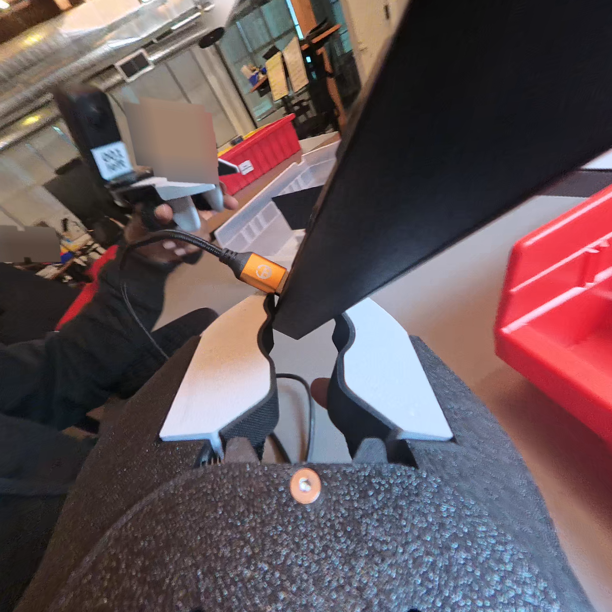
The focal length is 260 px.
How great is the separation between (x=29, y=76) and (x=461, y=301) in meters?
6.34

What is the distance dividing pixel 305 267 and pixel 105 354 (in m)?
0.42

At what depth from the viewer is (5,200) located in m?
4.54

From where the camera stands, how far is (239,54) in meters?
4.84

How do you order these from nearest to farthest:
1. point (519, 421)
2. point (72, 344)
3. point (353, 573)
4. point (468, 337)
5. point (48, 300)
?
point (353, 573), point (519, 421), point (468, 337), point (72, 344), point (48, 300)

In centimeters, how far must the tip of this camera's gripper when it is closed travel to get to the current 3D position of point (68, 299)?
119.0

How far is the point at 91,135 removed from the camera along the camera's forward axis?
0.860 feet

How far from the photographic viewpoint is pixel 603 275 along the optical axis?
0.15 metres

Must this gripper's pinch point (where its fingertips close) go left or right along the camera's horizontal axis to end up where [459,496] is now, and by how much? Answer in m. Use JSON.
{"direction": "right", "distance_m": 0.029}

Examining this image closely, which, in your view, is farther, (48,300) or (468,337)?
(48,300)

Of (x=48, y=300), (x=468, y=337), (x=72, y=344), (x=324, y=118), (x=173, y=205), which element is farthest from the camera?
(x=324, y=118)

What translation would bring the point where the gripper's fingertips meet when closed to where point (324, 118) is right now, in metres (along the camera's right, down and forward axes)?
(0.236, -2.358, 3.095)

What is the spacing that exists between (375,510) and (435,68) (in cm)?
6.8

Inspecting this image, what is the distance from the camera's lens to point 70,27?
355.5 centimetres

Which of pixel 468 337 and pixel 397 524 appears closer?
pixel 397 524

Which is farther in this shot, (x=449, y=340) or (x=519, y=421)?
(x=449, y=340)

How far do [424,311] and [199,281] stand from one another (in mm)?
495

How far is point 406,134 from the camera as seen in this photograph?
39 millimetres

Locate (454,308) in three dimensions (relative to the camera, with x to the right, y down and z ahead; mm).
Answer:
(138, 2, 239)

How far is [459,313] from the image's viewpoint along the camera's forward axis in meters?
0.23

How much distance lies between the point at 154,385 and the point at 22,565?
27.6 centimetres

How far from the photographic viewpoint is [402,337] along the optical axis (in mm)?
93

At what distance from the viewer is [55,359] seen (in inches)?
14.21

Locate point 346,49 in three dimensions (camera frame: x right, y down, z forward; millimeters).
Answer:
(753, -4748, 4754)

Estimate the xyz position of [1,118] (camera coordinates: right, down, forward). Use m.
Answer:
(-4.743, -2.918, 3.994)

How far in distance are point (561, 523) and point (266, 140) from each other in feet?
3.21

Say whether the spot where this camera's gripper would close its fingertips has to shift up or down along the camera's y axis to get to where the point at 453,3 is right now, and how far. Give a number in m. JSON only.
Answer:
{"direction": "up", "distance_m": 0.025}
